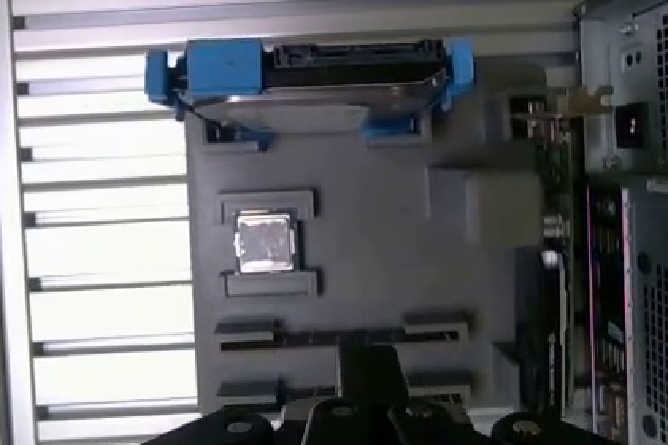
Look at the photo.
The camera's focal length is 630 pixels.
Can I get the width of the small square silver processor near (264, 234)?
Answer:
Roughly 3.4 centimetres.
